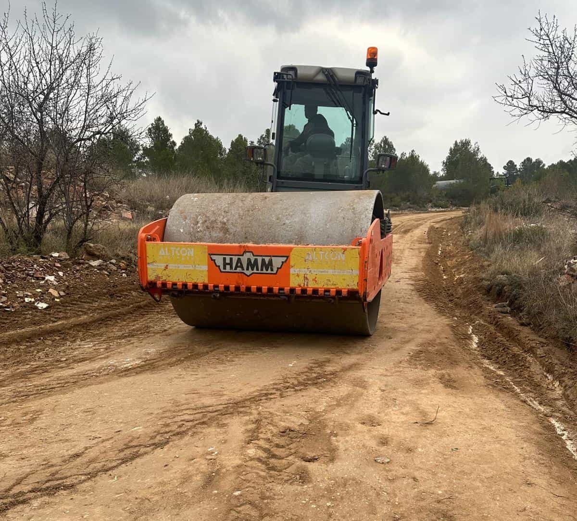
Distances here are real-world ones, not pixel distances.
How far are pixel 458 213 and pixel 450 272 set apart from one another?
1960 centimetres

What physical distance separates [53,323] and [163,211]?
10.1 metres

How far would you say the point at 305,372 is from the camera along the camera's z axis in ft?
15.6

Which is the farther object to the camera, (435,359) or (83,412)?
(435,359)

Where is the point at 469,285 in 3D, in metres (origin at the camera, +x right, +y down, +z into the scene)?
(3.33, 0.45, 10.03)

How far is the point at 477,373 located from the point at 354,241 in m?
1.72

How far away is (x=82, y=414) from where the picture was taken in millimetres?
3748

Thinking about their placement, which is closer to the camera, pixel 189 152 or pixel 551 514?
pixel 551 514

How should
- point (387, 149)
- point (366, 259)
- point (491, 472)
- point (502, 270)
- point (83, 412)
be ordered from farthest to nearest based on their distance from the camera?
point (387, 149) > point (502, 270) > point (366, 259) > point (83, 412) > point (491, 472)

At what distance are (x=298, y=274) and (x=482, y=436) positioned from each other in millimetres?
2193

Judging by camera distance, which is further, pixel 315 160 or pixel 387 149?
pixel 387 149

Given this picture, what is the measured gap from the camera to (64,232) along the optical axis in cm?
975

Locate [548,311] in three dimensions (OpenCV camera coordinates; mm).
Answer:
(3152, 617, 6590)

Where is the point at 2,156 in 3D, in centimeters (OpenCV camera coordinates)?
(-460, -168, 874)

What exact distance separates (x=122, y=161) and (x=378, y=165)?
27.9 feet

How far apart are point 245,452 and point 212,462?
211 millimetres

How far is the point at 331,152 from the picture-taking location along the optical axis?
741cm

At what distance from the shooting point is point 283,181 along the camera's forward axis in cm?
741

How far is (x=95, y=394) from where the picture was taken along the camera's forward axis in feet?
13.7

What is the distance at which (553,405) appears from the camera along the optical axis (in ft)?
14.5

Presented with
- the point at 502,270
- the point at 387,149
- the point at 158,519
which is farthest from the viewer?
the point at 387,149

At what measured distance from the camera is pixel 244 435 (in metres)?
3.35

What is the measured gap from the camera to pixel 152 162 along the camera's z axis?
27.0 metres
